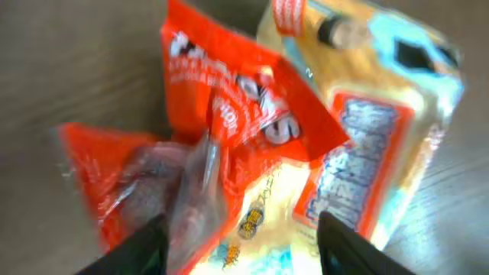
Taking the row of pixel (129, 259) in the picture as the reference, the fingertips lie above it.
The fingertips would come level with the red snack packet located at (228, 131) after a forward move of 4.6 cm.
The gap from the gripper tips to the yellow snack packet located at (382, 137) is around 9.5 cm.
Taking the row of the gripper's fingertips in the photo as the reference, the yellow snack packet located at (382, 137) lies above it.
